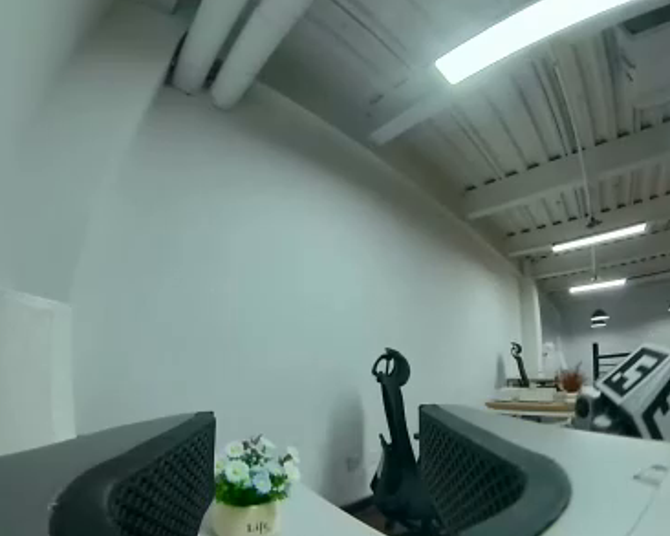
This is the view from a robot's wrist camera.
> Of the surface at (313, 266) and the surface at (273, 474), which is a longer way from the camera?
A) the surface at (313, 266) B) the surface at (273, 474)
A
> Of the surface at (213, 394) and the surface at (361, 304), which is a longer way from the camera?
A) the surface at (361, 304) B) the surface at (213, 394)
A
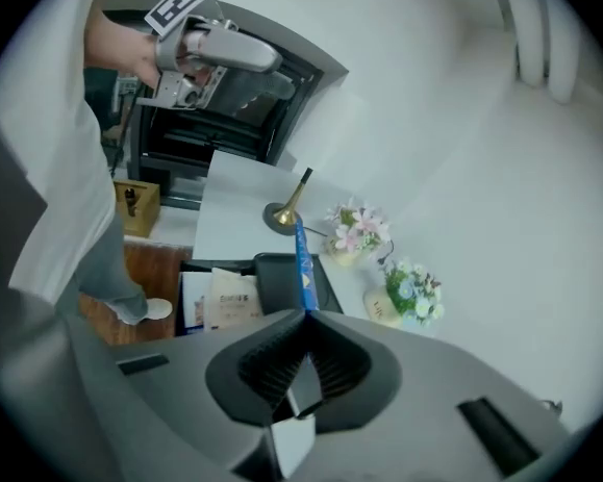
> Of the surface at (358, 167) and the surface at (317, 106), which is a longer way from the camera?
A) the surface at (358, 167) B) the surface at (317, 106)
A
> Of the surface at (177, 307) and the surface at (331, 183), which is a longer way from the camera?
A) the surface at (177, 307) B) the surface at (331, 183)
B
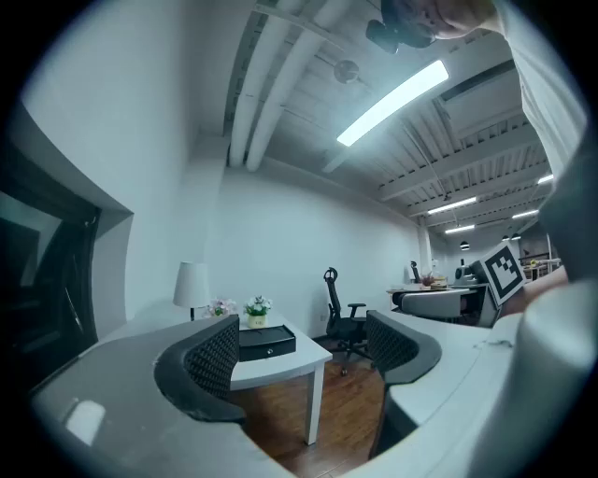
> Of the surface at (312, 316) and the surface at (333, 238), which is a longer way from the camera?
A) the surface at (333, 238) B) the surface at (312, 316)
A
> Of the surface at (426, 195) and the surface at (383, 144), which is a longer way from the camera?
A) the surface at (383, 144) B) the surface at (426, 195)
B
